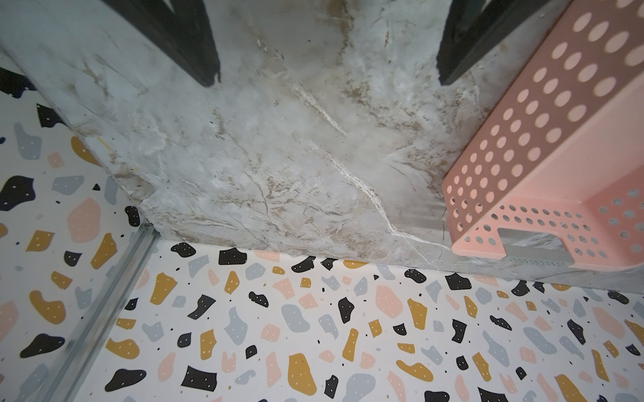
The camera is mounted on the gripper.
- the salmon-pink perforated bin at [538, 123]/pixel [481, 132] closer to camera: The salmon-pink perforated bin at [538, 123]
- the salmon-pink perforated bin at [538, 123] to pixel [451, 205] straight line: 10 centimeters
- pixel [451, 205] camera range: 24 centimeters
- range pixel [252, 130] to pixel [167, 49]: 17 centimeters
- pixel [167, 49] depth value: 7 centimeters
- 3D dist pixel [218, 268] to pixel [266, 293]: 11 centimeters
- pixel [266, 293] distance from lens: 44 centimeters
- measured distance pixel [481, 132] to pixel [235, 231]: 37 centimeters
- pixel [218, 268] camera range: 46 centimeters
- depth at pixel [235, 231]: 39 centimeters
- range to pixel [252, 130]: 24 centimeters
